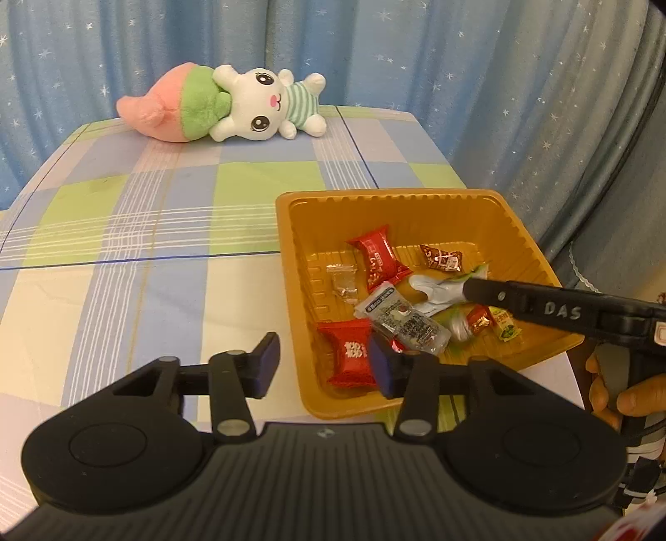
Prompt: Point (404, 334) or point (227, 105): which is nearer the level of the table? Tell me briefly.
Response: Point (404, 334) is lower.

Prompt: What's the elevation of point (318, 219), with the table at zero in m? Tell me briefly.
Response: Its height is 0.04 m.

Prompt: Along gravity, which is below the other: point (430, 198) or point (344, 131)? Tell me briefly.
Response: Point (344, 131) is lower.

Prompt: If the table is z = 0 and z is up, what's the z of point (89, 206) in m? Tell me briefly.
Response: It's 0.00 m up.

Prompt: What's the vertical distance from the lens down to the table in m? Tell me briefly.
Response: The camera is at 0.26 m.

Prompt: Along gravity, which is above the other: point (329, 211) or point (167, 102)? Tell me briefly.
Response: It's point (167, 102).

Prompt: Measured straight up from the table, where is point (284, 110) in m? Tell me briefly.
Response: It's 0.05 m up.

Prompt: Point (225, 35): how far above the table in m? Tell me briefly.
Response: It's 0.16 m up.

